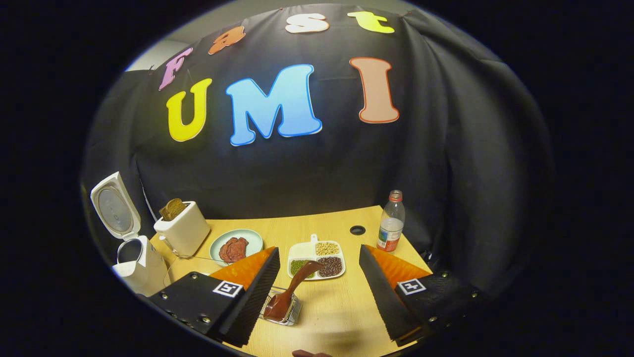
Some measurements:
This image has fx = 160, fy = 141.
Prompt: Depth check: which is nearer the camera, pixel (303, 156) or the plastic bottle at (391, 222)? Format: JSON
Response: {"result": "plastic bottle at (391, 222)"}

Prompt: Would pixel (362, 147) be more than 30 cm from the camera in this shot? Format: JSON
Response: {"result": true}

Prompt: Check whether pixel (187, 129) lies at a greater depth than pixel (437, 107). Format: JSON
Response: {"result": true}

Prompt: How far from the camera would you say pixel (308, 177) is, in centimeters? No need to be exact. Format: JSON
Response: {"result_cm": 57}

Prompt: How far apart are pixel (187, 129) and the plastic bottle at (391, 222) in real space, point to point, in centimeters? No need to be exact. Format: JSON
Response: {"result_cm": 84}

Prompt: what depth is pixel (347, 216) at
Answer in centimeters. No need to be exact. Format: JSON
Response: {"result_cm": 59}

